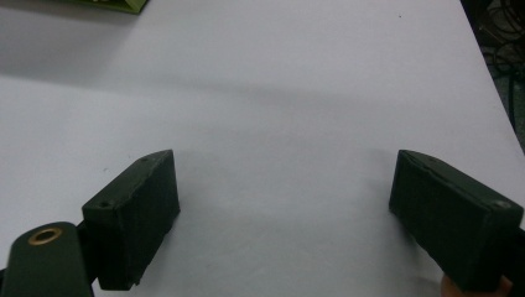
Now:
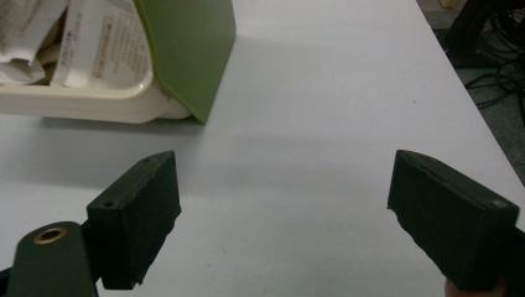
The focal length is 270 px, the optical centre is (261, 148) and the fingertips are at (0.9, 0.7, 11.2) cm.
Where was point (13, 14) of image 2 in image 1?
out of view
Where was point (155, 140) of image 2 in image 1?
[77, 27]
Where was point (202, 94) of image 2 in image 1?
out of view
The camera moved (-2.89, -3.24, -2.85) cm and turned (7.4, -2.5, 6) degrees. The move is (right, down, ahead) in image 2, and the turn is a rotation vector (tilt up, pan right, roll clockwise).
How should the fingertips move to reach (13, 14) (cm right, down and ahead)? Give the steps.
Same point in image 1: out of view, so can't triangulate
Estimated depth: about 13.6 cm
Right of the camera = (x - centre x) * depth / focal length = (13 - 261) * 13.6 / 270 = -12.5 cm
Down from the camera = (y - centre y) * depth / focal length = (14 - 148) * 13.6 / 270 = -6.7 cm
Offset = (right, down, depth) - fingertips = (-12.5, -6.7, 13.6) - (0.9, 0.7, 11.2) = (-13.4, -7.4, 2.4) cm
Between the fingers? no
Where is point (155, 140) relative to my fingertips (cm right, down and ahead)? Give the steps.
Same point in image 1: (77, 27)
Lens distortion: small
Corrected for the turn = (77, 27) rotated by (-7.4, 2.5, -6) degrees = (92, 87)
Disparity in x = 92 - 155 = -63 px
Pixels from centre = 92 - 261 = -169 px
Depth = (focal length * move right - pixels from centre * move ahead) / disparity = (270 * (-2.89) - (-169) * (-2.85)) / (-63) = (-780.3 - 481.65) / (-63) = -1261.95 / (-63) = 20.0 cm
Right of the camera = (x - centre x) * depth / focal length = (155 - 261) * 20.0 / 270 = -7.9 cm
Down from the camera = (y - centre y) * depth / focal length = (140 - 148) * 20.0 / 270 = -0.6 cm
Offset = (right, down, depth) - fingertips = (-7.9, -0.6, 20.0) - (0.9, 0.7, 11.2) = (-8.8, -1.3, 8.8) cm
Between the fingers? no
